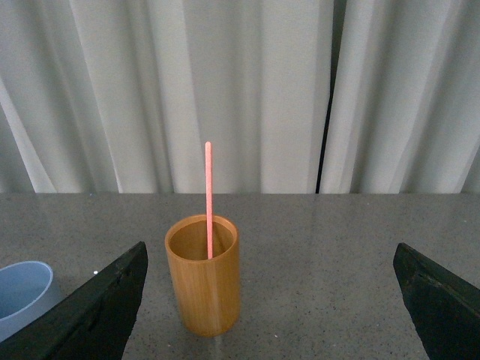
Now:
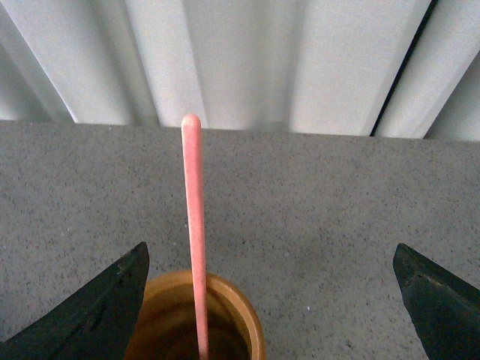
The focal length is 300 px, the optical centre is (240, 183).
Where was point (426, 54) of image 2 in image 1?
[330, 142]
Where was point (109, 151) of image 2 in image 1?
[144, 207]
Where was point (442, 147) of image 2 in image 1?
[358, 197]
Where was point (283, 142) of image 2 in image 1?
[257, 198]
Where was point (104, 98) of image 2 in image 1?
[143, 175]
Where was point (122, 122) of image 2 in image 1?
[151, 192]
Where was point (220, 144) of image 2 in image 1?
[216, 201]
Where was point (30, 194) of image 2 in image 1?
[92, 230]
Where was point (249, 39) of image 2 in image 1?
[232, 138]
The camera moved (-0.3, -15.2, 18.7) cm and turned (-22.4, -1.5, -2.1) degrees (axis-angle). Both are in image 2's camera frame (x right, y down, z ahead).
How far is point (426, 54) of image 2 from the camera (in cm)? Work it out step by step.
In image 1: (330, 142)
Lens distortion: small
With the camera's turn undone = (330, 142) rotated by (22.4, 1.5, 2.1) degrees = (356, 12)
Shift in x = 356 − 426 = -70 px
Pixels from centre = 356 − 240 = 116 px
Depth = (focal length × move right − pixels from centre × move ahead) / shift = (300 × (-0.3) − 116 × 18.7) / (-70) = (-90 − 2169.2) / (-70) = -2259.2 / (-70) = 32.3 cm
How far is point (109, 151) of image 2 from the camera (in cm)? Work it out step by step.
In image 1: (144, 207)
Lens distortion: small
With the camera's turn undone = (144, 207) rotated by (22.4, 1.5, 2.1) degrees = (150, 83)
Shift in y = 83 − 151 = -68 px
Pixels from centre = 83 − 183 = -100 px
Depth = (focal length × move down − pixels from centre × move ahead) / shift = (300 × (-15.2) − (-100) × 18.7) / (-68) = (-4560 − (-1870)) / (-68) = -2690 / (-68) = 39.6 cm
